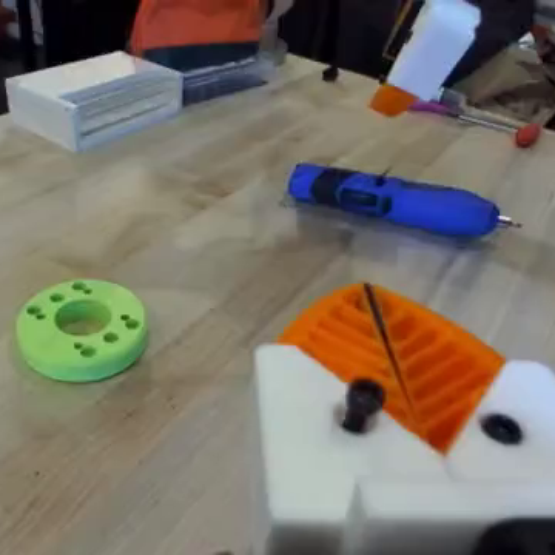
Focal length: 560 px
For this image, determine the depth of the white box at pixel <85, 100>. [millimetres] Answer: 624 mm
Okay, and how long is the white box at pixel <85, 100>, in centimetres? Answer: 21.0 cm
